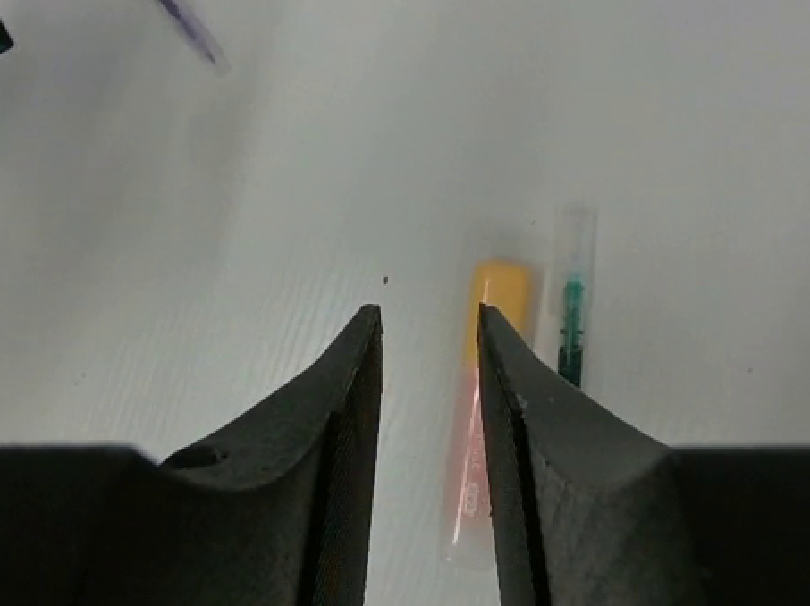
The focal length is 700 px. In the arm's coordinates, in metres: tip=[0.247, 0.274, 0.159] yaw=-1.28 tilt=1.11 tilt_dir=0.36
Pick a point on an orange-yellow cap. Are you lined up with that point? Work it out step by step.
Orange-yellow cap: pixel (503, 286)
Where the gripper would land if lowered straight down: (479, 361)
Gap right in the image ≈ 0.011 m
Gap up in the image ≈ 0.028 m
Image right, in the arm's axes = (cos(yaw), sin(yaw)) = (cos(-1.28), sin(-1.28)) = (0.287, -0.958)
Image up, in the arm's axes = (-sin(yaw), cos(yaw)) = (0.958, 0.287)
Move = gap right × image right + gap up × image up = 0.011 × (0.287, -0.958) + 0.028 × (0.958, 0.287) = (0.030, -0.003) m
Goal = tip + move = (0.247, 0.274) + (0.030, -0.003) = (0.277, 0.271) m
Length of the move = √(0.030² + (-0.003)²) = 0.030 m
Lined up (within 0.02 m)? 0.030 ≥ 0.02, so no
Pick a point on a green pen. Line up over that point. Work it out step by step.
Green pen: pixel (574, 229)
Where the gripper would land if lowered straight down: (479, 361)
Gap right in the image ≈ 0.042 m
Gap up in the image ≈ 0.053 m
Image right, in the arm's axes = (cos(yaw), sin(yaw)) = (cos(-1.28), sin(-1.28)) = (0.287, -0.958)
Image up, in the arm's axes = (-sin(yaw), cos(yaw)) = (0.958, 0.287)
Move = gap right × image right + gap up × image up = 0.042 × (0.287, -0.958) + 0.053 × (0.958, 0.287) = (0.063, -0.025) m
Goal = tip + move = (0.247, 0.274) + (0.063, -0.025) = (0.310, 0.249) m
Length of the move = √(0.063² + (-0.025)²) = 0.068 m
Already lined up (within 0.02 m)? 0.068 ≥ 0.02, so no
